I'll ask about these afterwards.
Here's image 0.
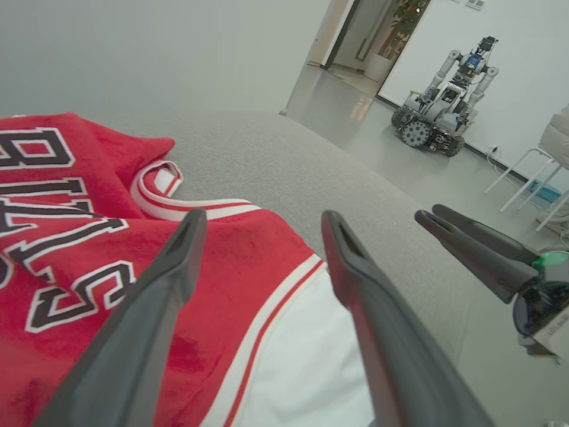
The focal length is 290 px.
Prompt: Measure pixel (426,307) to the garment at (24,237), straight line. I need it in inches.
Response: 13.5 inches

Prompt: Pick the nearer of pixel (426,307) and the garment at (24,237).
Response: the garment at (24,237)

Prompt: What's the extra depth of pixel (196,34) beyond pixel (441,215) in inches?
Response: 15.8 inches

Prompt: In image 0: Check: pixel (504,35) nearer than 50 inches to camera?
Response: no

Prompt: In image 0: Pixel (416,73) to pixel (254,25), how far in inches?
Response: 126.9 inches

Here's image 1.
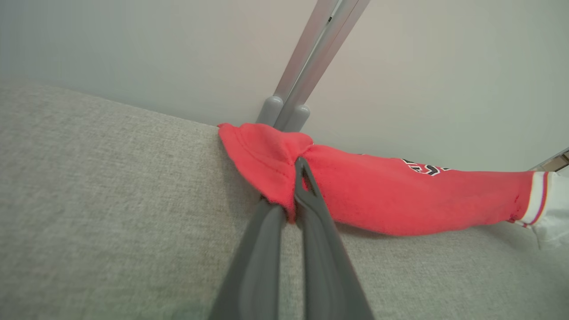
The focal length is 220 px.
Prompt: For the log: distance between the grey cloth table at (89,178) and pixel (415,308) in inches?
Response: 7.4 inches

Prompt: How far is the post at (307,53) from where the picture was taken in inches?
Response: 14.8 inches

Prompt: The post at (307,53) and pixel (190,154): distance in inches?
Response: 12.3 inches

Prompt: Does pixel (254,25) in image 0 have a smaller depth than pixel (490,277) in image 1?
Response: no

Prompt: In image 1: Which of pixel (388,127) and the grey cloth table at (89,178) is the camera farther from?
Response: pixel (388,127)

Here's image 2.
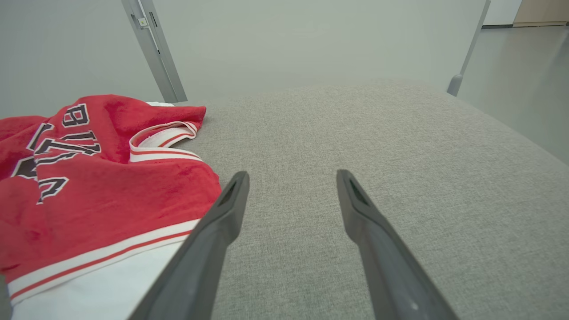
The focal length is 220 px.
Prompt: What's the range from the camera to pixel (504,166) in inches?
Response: 8.9 inches

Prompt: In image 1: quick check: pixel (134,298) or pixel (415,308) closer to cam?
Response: pixel (134,298)

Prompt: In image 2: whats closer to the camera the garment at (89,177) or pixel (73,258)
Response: pixel (73,258)

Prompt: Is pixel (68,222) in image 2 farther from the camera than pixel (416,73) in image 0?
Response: no

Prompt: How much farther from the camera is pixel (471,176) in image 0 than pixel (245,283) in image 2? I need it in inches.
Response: 102.6 inches

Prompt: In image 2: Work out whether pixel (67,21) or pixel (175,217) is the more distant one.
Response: pixel (67,21)

